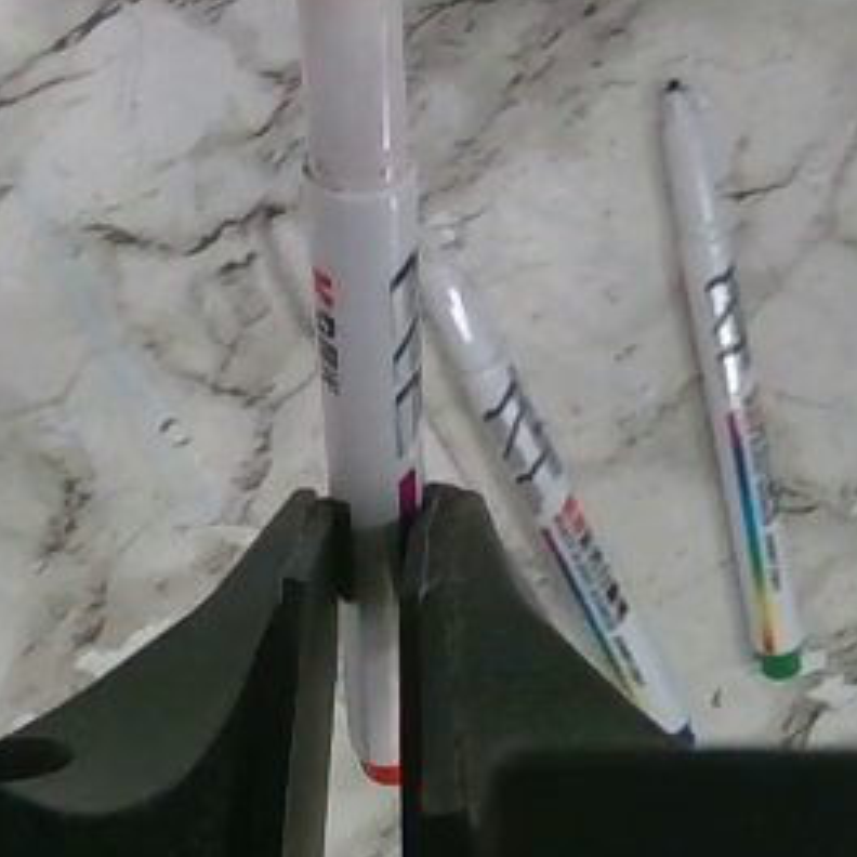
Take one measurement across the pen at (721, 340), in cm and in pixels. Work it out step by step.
Real size ~ 12.8 cm
Edge pixels: (677, 81), (780, 676)
Size in the image = sqrt((780 - 677)**2 + (676 - 81)**2) = 604 px
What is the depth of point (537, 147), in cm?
23.9
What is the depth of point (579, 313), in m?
0.249
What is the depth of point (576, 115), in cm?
24.0
